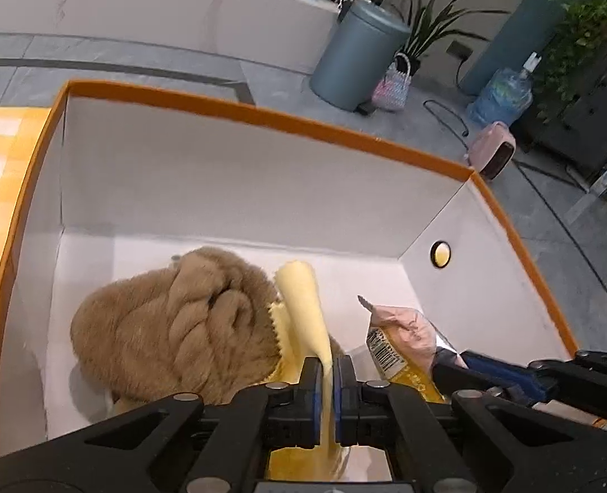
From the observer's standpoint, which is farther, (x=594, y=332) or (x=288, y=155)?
(x=594, y=332)

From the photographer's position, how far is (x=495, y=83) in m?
2.082

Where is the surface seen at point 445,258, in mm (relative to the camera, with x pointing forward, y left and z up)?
(331, -117, -9)

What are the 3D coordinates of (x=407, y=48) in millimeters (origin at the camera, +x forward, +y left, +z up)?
(1704, -454, 898)

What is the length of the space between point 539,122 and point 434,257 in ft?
7.961

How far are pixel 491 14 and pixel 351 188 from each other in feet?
7.166

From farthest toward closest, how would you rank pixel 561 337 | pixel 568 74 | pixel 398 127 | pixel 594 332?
pixel 568 74, pixel 398 127, pixel 594 332, pixel 561 337

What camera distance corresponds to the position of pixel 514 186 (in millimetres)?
1818

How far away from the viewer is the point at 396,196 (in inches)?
12.14

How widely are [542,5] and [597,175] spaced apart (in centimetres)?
180.4

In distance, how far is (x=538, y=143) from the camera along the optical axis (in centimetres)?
234.5

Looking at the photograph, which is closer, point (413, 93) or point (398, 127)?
point (398, 127)

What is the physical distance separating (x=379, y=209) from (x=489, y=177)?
153.4 centimetres

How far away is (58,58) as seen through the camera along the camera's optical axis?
1.049 metres

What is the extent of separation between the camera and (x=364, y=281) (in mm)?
340

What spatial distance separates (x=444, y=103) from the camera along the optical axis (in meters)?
2.158

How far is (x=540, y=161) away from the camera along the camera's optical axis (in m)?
2.404
